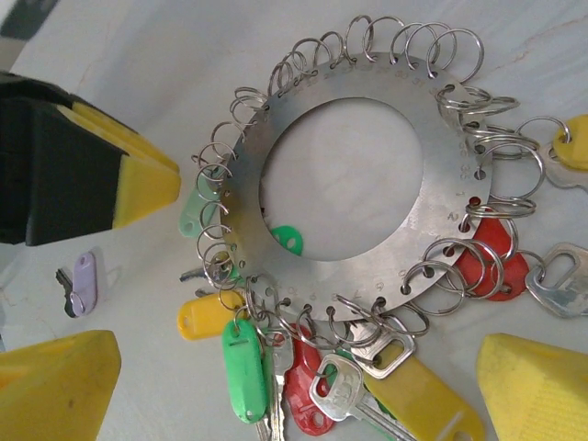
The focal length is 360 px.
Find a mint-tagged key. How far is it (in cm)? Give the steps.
Location: (242, 349)
Opposite edges: (238, 320), (251, 423)
Apparent size = sqrt((251 - 238)^2 + (423 - 320)^2) = 104 px
True size ≈ 4.8 cm
Distance from the camera = focal length * true size / apparent size = 360 * 4.8 / 104 = 16.6 cm
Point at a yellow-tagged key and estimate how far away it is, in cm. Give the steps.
Location: (203, 317)
Opposite edges: (205, 295), (216, 335)
Apparent size = sqrt((216 - 205)^2 + (335 - 295)^2) = 41 px
True size ≈ 2.2 cm
Distance from the camera = focal length * true size / apparent size = 360 * 2.2 / 41 = 19.3 cm
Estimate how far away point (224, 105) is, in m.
0.24
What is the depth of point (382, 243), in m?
0.16
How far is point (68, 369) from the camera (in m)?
0.08
